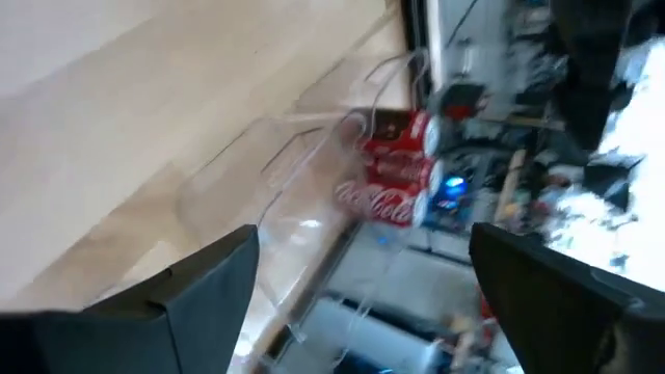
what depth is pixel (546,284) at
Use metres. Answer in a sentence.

Pixel (546,284) is at a depth of 0.077 m.

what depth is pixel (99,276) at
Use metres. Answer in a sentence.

Pixel (99,276) is at a depth of 0.255 m.

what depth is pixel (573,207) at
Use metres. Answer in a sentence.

Pixel (573,207) is at a depth of 3.350 m.

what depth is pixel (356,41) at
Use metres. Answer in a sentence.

Pixel (356,41) is at a depth of 0.486 m.

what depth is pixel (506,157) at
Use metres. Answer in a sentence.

Pixel (506,157) is at a depth of 3.464 m.

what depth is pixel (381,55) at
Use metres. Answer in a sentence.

Pixel (381,55) is at a depth of 0.555 m.

